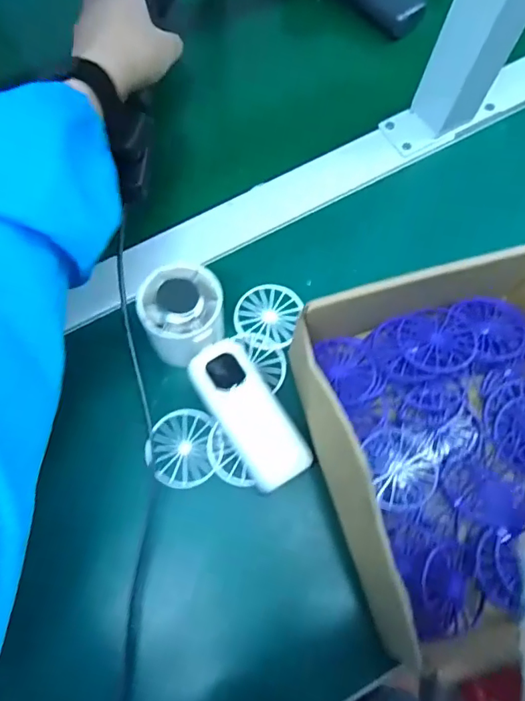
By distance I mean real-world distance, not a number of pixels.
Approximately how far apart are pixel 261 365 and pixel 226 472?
0.078 meters

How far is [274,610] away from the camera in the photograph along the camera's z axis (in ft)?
1.340

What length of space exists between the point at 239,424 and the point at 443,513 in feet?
0.453

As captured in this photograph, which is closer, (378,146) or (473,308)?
(473,308)

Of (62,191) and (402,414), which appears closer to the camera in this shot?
(62,191)

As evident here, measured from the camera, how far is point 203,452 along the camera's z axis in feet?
1.112

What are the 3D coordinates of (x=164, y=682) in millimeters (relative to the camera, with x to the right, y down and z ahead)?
(-73, 246, 362)

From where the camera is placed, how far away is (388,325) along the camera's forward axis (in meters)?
0.369

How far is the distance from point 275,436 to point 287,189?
213 millimetres

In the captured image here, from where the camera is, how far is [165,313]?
328mm

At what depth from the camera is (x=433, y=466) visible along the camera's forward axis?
33.4 cm

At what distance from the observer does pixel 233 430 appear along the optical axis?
12.64 inches

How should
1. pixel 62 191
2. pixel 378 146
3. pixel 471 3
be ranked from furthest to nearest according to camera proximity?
pixel 378 146, pixel 471 3, pixel 62 191

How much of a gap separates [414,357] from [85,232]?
22.4cm

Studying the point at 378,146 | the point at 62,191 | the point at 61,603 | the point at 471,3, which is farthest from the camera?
the point at 378,146

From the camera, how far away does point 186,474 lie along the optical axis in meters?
0.334

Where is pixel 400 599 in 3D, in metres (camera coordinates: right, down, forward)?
(0.068, 0.125, 0.256)

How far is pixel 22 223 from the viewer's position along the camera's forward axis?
0.835 ft

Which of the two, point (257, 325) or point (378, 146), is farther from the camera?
point (378, 146)

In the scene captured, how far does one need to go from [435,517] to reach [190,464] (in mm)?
158

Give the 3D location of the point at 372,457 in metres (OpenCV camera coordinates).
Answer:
(0.069, 0.069, 0.329)

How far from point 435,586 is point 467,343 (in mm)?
156

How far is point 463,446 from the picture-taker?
0.341m
